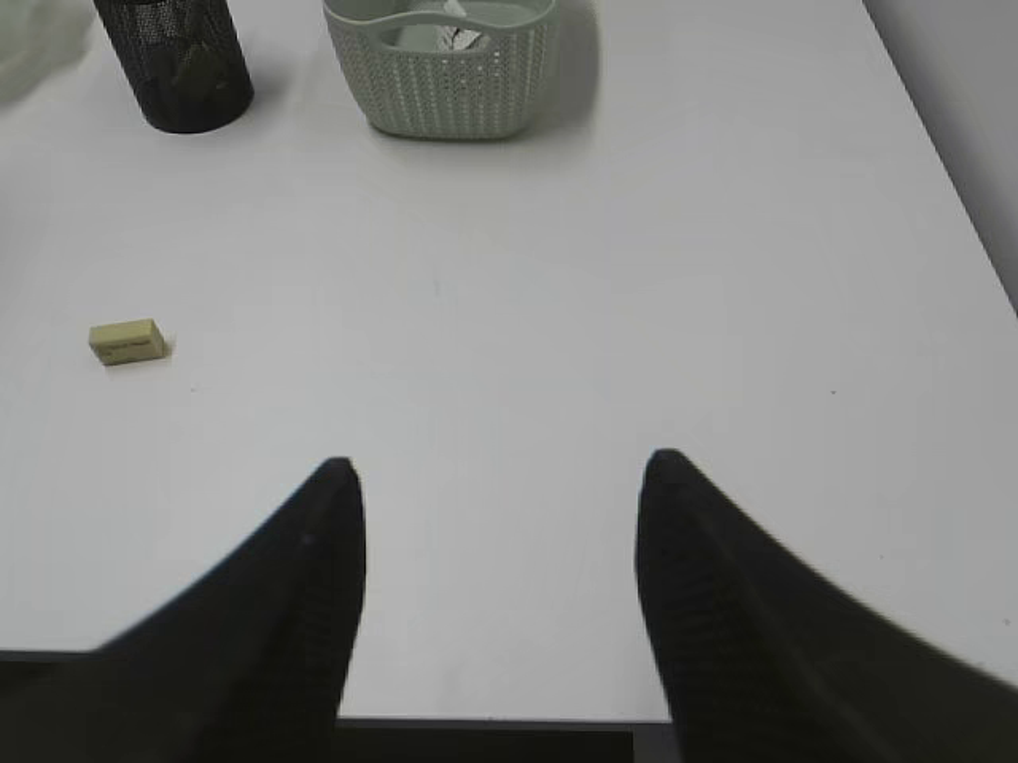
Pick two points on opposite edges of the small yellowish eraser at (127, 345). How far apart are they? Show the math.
Physical size ~ 2.1 cm
Opposite edges: (124, 324), (130, 361)
Apparent size = sqrt((130 - 124)**2 + (361 - 324)**2) = 37 px
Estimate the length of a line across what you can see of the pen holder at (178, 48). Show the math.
Physical size ~ 7.5 cm
Opposite edges: (125, 74), (236, 37)
Apparent size = sqrt((236 - 125)**2 + (74 - 37)**2) = 117 px
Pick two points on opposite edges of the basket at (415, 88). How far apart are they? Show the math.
Physical size ~ 13.5 cm
Opposite edges: (342, 69), (555, 69)
Apparent size = 555 - 342 = 213 px
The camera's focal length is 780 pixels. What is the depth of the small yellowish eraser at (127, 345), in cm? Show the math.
Distance = focal length * physical size / apparent size = 780 * 2.1 / 37 = 44.3 cm
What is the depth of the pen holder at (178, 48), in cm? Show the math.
Distance = focal length * physical size / apparent size = 780 * 7.5 / 117 = 50.0 cm
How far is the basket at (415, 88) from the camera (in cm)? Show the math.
Distance = focal length * physical size / apparent size = 780 * 13.5 / 213 = 49.4 cm
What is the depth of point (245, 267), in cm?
45.9
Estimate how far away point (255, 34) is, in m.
0.612
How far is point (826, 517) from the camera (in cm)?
35.5
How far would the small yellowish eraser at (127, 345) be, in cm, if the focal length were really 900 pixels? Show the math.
Distance = focal length * physical size / apparent size = 900 * 2.1 / 37 = 51.1 cm
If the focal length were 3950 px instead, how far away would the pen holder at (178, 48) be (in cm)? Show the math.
Distance = focal length * physical size / apparent size = 3950 * 7.5 / 117 = 253.2 cm
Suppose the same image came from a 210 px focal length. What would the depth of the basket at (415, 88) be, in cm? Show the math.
Distance = focal length * physical size / apparent size = 210 * 13.5 / 213 = 13.3 cm
